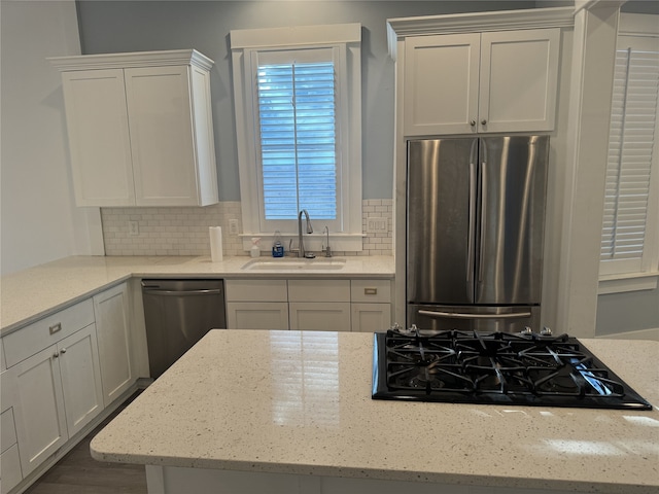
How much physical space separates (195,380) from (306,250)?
2.20 m

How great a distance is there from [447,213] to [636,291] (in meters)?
2.03

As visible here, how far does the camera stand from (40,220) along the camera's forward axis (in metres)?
3.44

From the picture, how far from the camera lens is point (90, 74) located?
3125mm

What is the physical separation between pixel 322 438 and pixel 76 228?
11.0 ft

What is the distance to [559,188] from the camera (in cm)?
271

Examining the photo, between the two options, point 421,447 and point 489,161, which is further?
point 489,161

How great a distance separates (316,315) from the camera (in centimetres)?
301

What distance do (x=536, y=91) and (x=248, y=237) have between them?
7.35 ft

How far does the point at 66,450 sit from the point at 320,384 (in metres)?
2.04

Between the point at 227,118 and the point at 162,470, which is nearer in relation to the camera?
the point at 162,470

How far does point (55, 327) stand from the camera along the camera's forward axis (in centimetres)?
235

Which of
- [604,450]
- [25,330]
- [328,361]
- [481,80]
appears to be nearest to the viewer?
[604,450]

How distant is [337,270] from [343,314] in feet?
0.99

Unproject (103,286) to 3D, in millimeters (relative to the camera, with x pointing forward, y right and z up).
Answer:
(2748, -1381, -242)

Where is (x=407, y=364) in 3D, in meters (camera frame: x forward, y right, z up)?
(1.42, 0.25, -0.37)

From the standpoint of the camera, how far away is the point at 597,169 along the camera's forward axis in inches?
103

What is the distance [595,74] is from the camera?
8.28 feet

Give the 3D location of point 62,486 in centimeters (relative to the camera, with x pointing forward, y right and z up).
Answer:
(234, -139, -124)

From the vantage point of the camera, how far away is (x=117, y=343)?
2.93 metres

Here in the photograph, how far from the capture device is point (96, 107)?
3166mm

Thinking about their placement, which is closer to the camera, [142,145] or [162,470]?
[162,470]

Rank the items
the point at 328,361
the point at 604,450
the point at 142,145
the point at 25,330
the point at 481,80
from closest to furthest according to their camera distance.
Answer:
1. the point at 604,450
2. the point at 328,361
3. the point at 25,330
4. the point at 481,80
5. the point at 142,145
